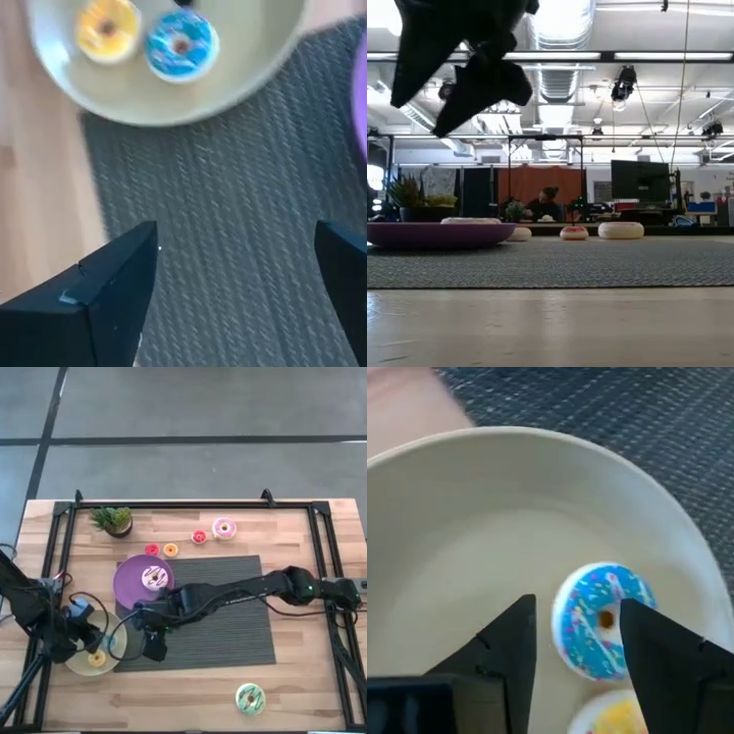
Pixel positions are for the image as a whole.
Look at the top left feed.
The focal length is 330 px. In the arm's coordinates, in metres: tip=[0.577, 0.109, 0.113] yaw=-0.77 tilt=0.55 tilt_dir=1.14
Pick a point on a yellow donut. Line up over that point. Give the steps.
Yellow donut: pixel (107, 28)
Where the gripper would land: (263, 238)
Error right in the image ≈ -0.104 m
Error up in the image ≈ 0.144 m
Image right, in the arm's axes = (cos(yaw), sin(yaw)) = (cos(-0.77), sin(-0.77)) = (0.718, -0.696)
Image up, in the arm's axes = (-sin(yaw), cos(yaw)) = (0.696, 0.718)
Move = error right * image right + error up * image up = -0.104 * (0.718, -0.696) + 0.144 * (0.696, 0.718) = (0.026, 0.176) m
New position = tip + move = (0.577, 0.109) + (0.026, 0.176) = (0.603, 0.285) m
Length of the move = sqrt(0.026^2 + 0.176^2) = 0.178 m
Lined up to begin with (within 0.02 m)? 0.178 >= 0.02, so no
